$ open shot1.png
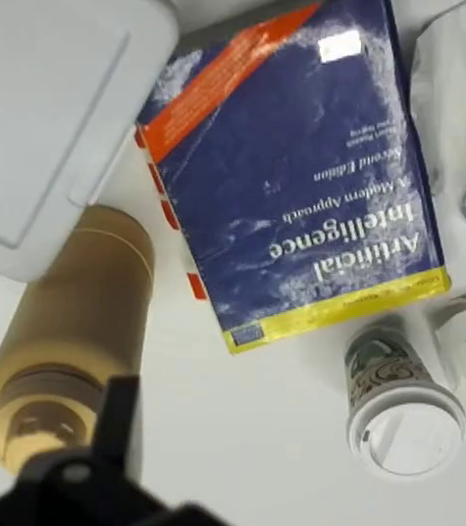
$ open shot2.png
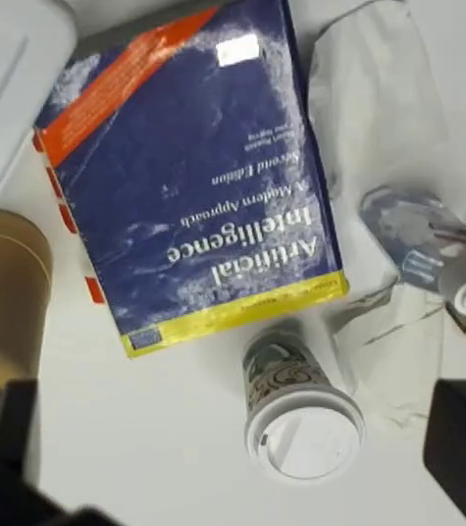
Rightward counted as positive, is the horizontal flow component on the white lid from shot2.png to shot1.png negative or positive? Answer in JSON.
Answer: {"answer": "positive"}
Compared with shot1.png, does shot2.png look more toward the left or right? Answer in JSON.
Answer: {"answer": "right"}
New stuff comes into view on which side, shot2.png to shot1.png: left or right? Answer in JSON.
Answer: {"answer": "left"}
